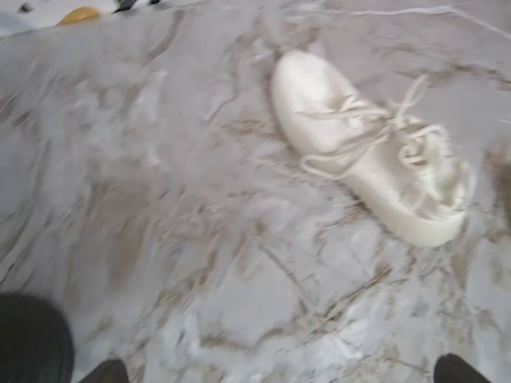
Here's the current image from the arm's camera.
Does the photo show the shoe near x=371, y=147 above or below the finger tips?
Above.
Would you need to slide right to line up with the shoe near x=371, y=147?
Yes.
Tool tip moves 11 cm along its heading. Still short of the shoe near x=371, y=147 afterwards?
Yes.
